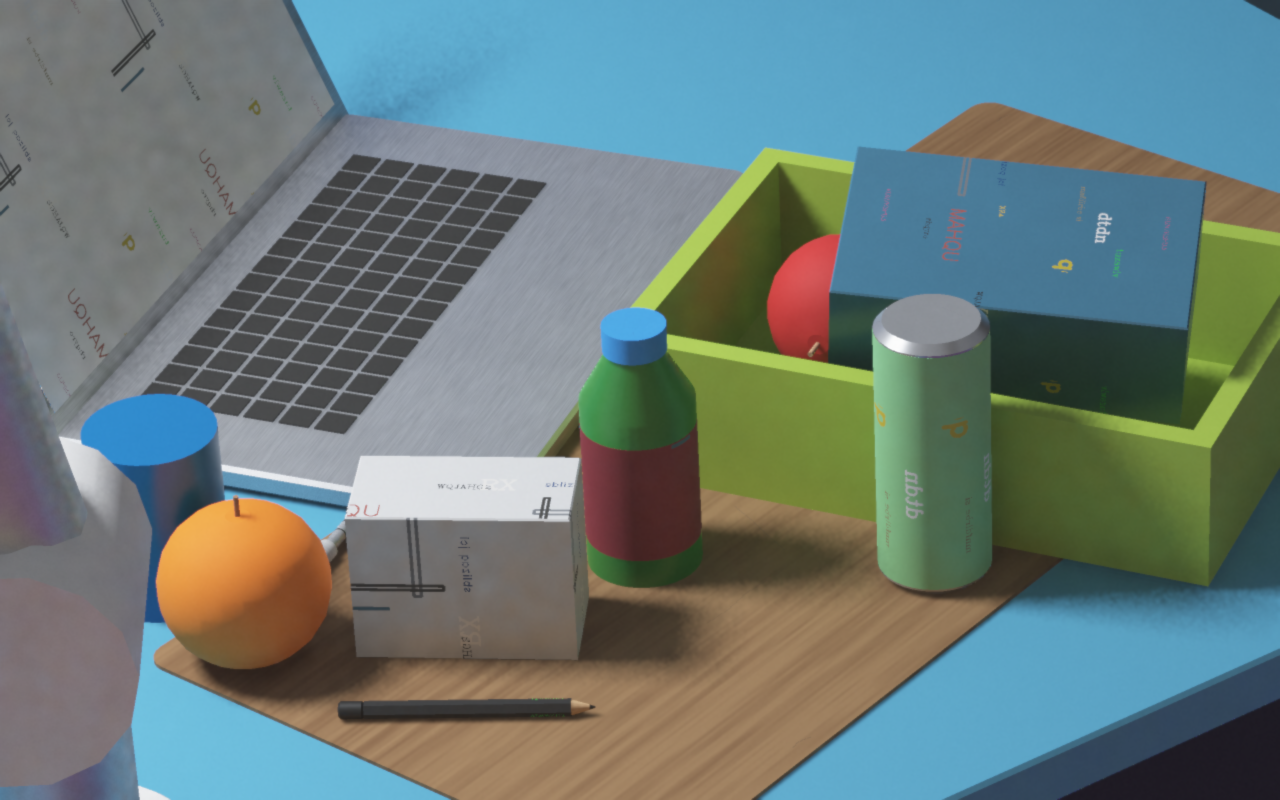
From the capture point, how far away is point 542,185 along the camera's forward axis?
2654 millimetres

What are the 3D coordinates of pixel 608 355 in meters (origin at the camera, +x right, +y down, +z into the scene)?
(-0.014, -0.020, 2.299)

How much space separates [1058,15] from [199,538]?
762 mm

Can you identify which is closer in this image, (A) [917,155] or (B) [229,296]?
(A) [917,155]

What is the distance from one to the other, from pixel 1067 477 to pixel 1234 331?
0.625 ft

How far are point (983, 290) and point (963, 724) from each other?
0.719 feet

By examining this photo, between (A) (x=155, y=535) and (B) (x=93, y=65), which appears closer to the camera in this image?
(A) (x=155, y=535)

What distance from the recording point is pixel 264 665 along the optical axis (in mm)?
2285

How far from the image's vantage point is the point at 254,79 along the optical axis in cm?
266.6

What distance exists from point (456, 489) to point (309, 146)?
46.3 centimetres

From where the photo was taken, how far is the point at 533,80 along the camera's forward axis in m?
2.79

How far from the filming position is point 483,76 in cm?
279.6

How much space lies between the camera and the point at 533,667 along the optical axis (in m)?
2.29

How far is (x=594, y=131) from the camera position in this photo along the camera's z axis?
2735mm

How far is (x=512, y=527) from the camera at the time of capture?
2.26 meters

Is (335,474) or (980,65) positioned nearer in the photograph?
(335,474)

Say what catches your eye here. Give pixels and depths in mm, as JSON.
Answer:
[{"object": "box", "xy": [468, 557], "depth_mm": 2269}, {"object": "pencil", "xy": [461, 708], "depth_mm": 2254}]

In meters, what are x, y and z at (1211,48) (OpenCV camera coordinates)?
(0.316, -0.194, 2.788)
